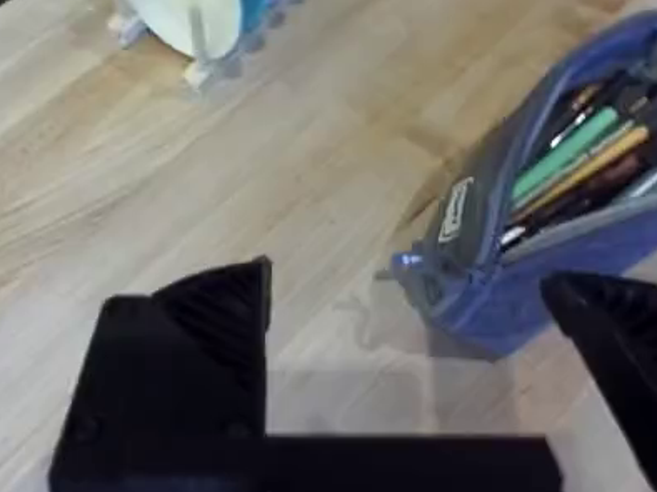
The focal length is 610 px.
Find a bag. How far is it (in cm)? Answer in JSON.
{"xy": [469, 282], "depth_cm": 30.3}
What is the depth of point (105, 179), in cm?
38.9
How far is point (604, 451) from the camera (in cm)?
33.6
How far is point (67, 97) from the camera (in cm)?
41.0
